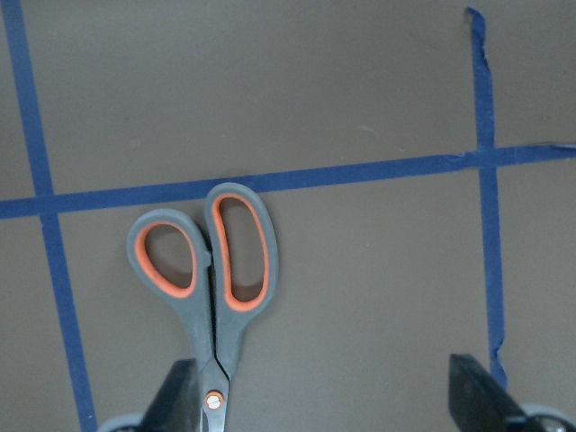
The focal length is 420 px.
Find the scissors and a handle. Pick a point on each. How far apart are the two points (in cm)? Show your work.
Scissors: at (214, 319), depth: about 22.8 cm
Handle: at (235, 314), depth: about 22.3 cm
Difference in the image plane: about 1.3 cm
Depth difference = 22.8 - 22.3 = 0.5 cm
Distance = sqrt(difference in the image plane^2 + depth difference^2) = sqrt(1.3^2 + 0.5^2) = 1.4 cm
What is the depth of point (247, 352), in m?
0.239
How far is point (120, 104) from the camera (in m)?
0.219
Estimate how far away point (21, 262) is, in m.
0.229
